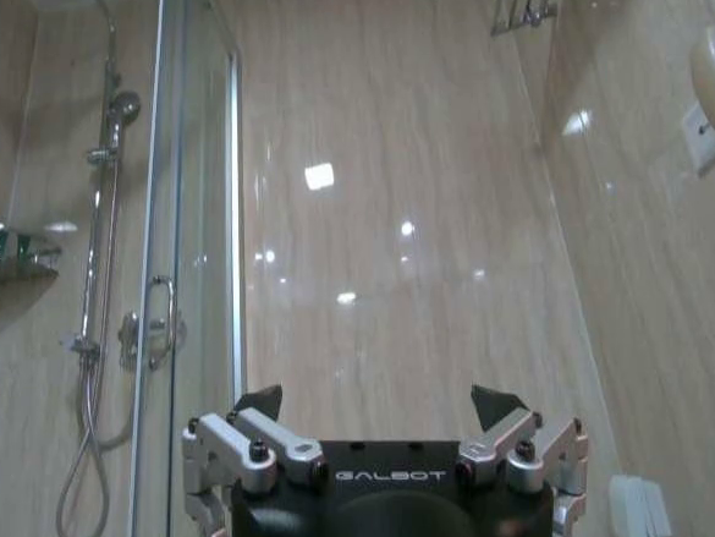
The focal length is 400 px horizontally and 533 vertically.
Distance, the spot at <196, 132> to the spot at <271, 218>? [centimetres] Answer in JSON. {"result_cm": 34.3}
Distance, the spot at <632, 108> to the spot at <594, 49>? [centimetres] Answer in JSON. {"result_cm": 20.2}
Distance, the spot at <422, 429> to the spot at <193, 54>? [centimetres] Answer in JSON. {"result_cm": 110.6}
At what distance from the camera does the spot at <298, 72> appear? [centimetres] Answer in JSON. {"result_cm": 156.2}
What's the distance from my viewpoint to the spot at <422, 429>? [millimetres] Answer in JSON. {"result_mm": 1201}
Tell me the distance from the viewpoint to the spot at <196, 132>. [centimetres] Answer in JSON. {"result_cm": 116.4}
